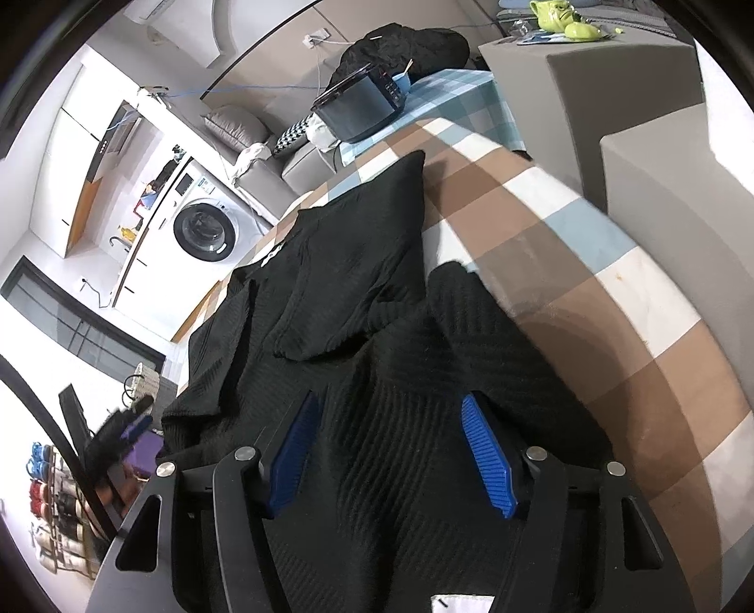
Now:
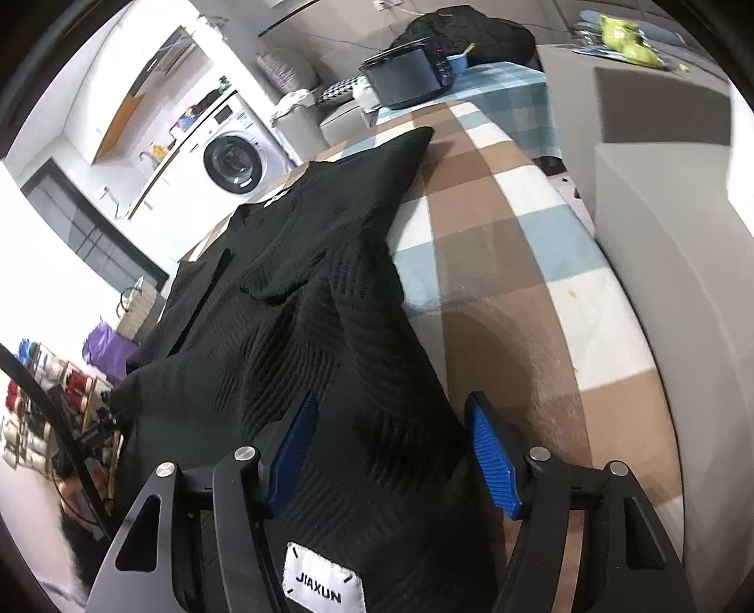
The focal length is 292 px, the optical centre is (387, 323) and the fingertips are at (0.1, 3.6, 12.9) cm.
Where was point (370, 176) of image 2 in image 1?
[379, 212]
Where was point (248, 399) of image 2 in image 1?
[339, 470]
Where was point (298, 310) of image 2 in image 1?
[377, 363]
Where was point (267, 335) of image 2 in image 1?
[345, 398]
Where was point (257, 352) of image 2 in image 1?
[336, 418]
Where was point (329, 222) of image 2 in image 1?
[352, 267]
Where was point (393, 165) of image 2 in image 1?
[402, 196]
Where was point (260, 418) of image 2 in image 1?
[360, 487]
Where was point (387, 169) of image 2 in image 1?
[396, 201]
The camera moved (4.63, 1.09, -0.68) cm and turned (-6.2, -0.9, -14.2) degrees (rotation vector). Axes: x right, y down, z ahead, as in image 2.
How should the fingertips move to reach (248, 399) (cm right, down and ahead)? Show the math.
In image 1: (339, 470)
Lens distortion: too large to triangulate
Depth by eye ~ 16.8 cm
Right of the camera ~ -8.9 cm
Down from the camera ~ 4.9 cm
Offset = (right, down, depth) - fingertips = (-8.9, 4.9, 16.8) - (0.1, 3.6, 12.9) = (-9.0, 1.3, 3.9) cm
Would the fingertips close on that exact spot? no
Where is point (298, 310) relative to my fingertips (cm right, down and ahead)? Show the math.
In image 1: (377, 363)
Lens distortion: small
Corrected for the turn = (377, 363) rotated by (6.2, 0.9, 14.2) degrees = (376, 328)
Shift in x = 376 - 298 = 78 px
Pixels from centre = 376 - 387 = -11 px
Depth = (focal length * move right - pixels from centre * move ahead) / shift = (292 * 4.63 - (-11) * (-0.68)) / 78 = (1351.96 - 7.48) / 78 = 1344.48 / 78 = 17.2 cm
Right of the camera ~ -5.4 cm
Down from the camera ~ -0.8 cm
Offset = (right, down, depth) - fingertips = (-5.4, -0.8, 17.2) - (0.1, 3.6, 12.9) = (-5.5, -4.4, 4.3) cm
Would the fingertips close on that exact spot? no
